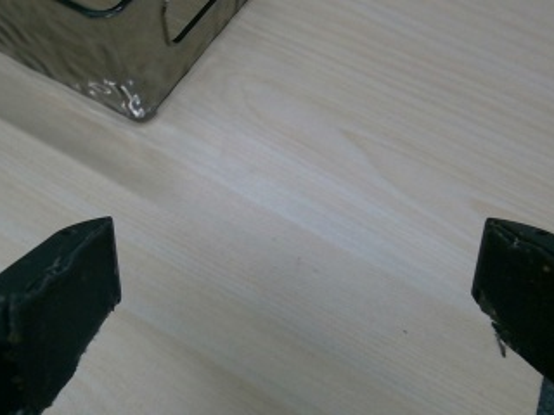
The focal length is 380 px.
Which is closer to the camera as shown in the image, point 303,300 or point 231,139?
point 303,300

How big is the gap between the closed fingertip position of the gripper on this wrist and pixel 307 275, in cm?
8.9

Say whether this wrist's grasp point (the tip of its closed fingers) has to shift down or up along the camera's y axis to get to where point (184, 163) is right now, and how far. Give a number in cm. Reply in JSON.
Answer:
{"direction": "up", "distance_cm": 3.2}

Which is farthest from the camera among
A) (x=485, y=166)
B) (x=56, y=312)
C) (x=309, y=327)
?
(x=485, y=166)

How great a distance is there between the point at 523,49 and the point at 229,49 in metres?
0.213

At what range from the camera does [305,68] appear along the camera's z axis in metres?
0.250

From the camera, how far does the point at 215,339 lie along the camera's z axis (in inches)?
7.06

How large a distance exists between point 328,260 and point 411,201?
0.204ft

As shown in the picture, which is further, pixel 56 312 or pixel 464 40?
pixel 464 40

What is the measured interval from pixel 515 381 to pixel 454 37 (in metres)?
0.227

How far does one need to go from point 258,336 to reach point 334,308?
4.1 cm

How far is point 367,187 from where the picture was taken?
0.220 m

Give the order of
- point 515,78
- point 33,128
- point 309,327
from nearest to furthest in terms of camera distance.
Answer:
point 309,327 → point 33,128 → point 515,78

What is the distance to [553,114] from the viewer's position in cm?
25.6

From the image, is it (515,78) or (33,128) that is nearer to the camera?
(33,128)

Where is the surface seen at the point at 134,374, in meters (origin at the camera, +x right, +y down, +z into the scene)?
(-0.066, 0.077, 0.170)

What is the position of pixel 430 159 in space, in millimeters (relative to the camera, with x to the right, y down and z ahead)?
(93, -29, 232)

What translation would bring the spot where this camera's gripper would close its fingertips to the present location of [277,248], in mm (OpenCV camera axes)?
(-4, 15, 88)

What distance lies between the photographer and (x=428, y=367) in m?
0.185

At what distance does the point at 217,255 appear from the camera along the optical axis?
19.6 centimetres

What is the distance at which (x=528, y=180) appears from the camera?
9.21 inches

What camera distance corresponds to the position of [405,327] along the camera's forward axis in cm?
19.1

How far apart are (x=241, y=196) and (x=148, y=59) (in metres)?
0.086

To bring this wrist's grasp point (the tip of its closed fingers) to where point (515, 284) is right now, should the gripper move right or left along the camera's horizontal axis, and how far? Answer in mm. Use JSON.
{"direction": "right", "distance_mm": 45}

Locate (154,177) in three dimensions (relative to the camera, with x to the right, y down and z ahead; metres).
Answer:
(-0.069, -0.017, 0.209)

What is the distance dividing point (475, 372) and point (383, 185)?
4.17 inches

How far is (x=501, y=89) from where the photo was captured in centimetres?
26.1
